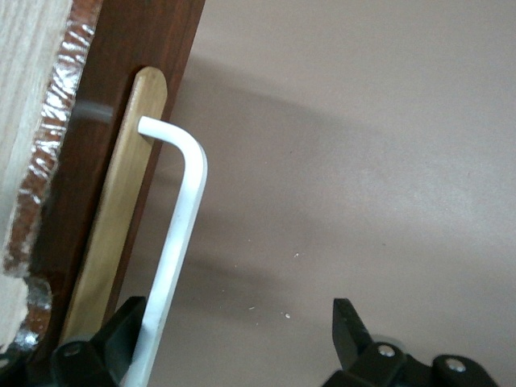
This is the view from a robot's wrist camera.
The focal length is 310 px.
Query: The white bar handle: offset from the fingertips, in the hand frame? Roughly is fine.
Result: 3 cm to the left, 9 cm up and 3 cm back to reach the white bar handle.
